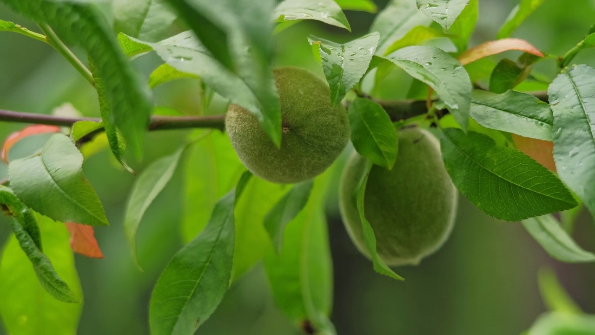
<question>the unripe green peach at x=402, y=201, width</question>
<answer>approx. 4.3 cm</answer>
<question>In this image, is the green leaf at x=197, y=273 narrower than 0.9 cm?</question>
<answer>no</answer>
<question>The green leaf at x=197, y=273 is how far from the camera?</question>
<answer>approx. 25.9 cm</answer>
